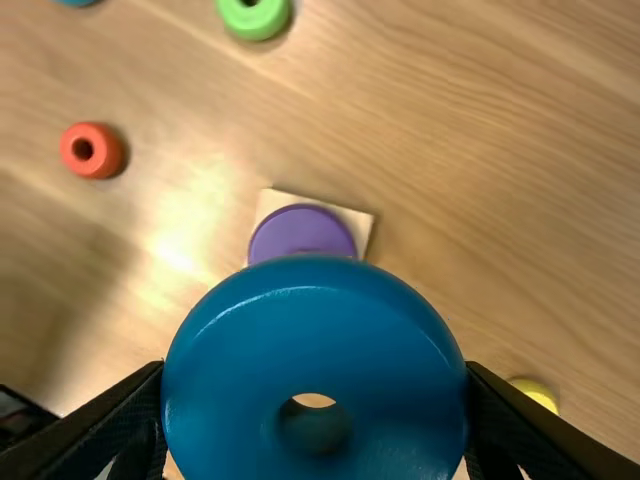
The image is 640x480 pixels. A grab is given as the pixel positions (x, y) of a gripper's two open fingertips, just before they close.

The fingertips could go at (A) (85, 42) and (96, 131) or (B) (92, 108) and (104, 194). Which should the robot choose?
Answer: B

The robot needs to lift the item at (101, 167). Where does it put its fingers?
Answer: [[94, 191], [100, 110]]

